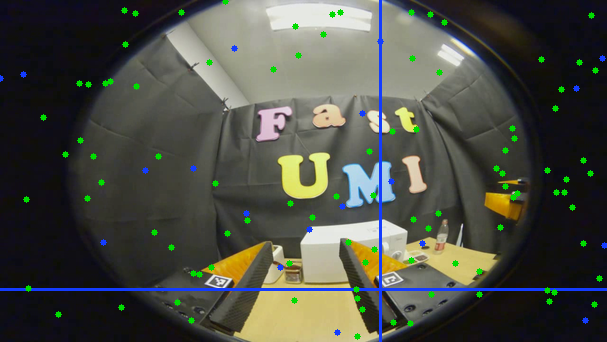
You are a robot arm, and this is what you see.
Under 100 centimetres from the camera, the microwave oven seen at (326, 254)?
Yes

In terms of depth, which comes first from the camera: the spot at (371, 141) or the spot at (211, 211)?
spot at (211, 211)

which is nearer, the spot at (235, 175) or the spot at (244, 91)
spot at (235, 175)

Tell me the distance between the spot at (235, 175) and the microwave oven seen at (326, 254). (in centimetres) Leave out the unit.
81.3

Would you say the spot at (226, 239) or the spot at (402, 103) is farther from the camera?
spot at (402, 103)

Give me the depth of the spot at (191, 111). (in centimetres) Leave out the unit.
78.0

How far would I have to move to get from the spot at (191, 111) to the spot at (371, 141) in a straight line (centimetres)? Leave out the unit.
134.4

